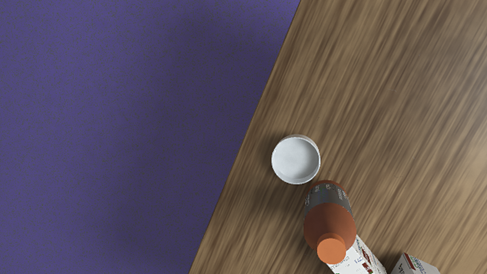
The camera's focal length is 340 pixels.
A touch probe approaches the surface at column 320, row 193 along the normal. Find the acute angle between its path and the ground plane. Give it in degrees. 0
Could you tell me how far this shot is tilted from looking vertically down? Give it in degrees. 16
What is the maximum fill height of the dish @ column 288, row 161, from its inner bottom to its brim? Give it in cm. 2
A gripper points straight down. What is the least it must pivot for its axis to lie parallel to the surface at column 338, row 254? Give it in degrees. 90
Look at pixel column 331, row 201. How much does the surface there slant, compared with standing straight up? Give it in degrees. 0
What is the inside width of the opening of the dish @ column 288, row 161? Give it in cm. 7
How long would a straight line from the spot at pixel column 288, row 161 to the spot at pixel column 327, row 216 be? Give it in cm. 13
